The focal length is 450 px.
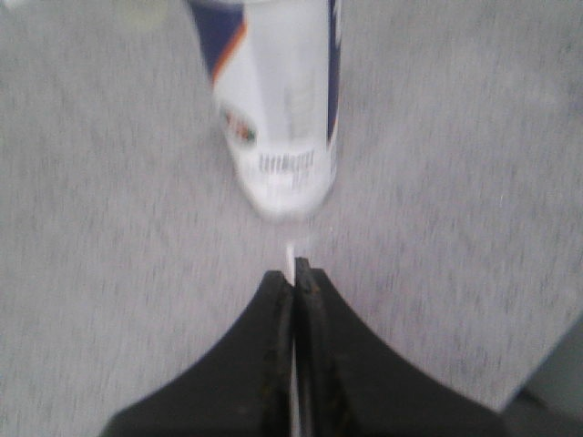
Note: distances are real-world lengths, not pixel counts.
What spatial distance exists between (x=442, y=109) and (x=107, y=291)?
0.31m

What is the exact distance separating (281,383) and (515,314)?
268 millimetres

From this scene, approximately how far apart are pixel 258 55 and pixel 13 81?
1.238 ft

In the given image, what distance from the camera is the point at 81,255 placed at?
0.34m

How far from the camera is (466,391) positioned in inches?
10.81

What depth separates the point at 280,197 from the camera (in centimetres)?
30.3

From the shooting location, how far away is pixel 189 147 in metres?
0.39

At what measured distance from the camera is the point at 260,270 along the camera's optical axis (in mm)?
326

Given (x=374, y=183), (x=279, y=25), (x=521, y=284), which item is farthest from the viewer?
(x=374, y=183)

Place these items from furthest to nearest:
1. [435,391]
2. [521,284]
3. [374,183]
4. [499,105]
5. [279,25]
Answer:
[499,105], [374,183], [521,284], [279,25], [435,391]

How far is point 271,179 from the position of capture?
11.18 inches

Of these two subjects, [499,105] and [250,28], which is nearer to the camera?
[250,28]

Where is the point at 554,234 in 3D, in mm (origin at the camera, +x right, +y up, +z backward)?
(189, -26, -325)

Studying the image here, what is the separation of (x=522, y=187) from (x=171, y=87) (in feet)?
1.05

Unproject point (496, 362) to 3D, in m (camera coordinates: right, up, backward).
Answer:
(0.128, -0.103, -0.282)

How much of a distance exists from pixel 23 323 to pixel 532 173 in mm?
395

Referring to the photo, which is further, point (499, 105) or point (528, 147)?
point (499, 105)

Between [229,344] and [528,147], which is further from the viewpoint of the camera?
[528,147]

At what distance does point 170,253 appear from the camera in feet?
1.11

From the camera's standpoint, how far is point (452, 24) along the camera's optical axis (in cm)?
45.0

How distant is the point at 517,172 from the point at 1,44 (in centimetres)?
52.9

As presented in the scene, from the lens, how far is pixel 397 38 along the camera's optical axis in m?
0.44

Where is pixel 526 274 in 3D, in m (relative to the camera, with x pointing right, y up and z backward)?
(0.161, -0.053, -0.310)
